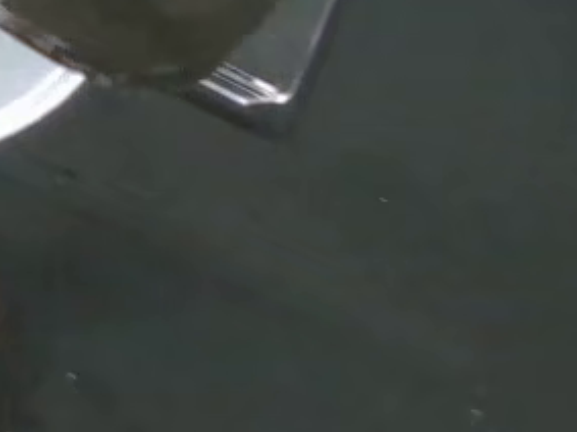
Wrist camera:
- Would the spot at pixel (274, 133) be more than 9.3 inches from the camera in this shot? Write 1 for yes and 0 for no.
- 1
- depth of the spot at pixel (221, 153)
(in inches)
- 15.1 inches
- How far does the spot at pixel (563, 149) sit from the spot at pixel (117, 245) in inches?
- 6.5 inches
